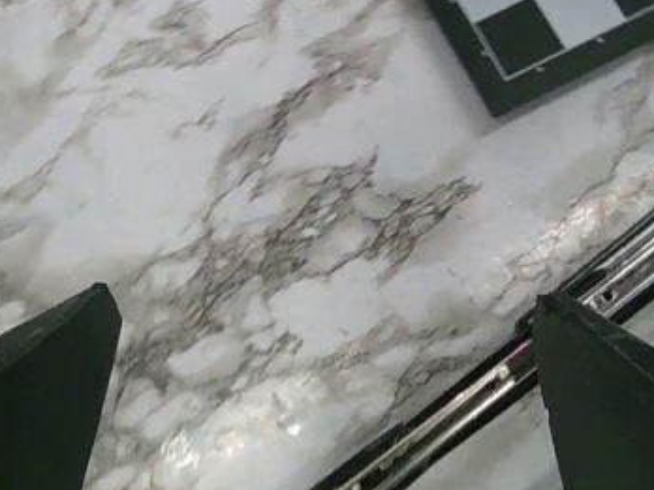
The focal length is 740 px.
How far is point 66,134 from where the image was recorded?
1.347ft

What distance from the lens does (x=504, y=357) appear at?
350 millimetres

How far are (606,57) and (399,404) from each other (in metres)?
0.207

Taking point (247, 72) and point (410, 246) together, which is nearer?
point (410, 246)

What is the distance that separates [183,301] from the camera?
1.269 feet

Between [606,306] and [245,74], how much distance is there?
0.744ft

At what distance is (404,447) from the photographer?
343 millimetres

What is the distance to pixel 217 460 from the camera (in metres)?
0.371

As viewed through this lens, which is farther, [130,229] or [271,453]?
[130,229]

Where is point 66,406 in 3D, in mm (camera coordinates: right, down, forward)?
(-43, 27, 126)

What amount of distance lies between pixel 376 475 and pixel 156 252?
0.528ft

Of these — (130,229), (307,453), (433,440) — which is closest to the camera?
(433,440)

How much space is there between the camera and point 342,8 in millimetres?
409

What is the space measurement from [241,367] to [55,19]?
22.8 centimetres

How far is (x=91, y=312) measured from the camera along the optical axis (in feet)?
0.451

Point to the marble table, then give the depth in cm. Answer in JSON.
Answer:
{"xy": [124, 92], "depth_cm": 41.2}

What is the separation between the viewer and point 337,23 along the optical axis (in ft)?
1.336

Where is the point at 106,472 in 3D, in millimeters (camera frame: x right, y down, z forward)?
(-110, 113, 375)
